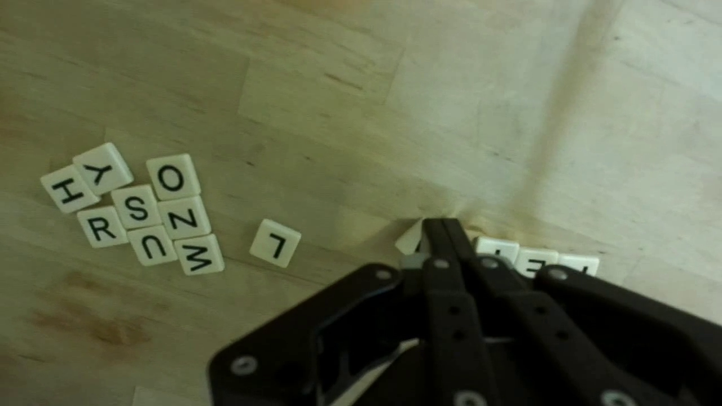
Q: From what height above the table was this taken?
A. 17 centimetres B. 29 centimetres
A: A
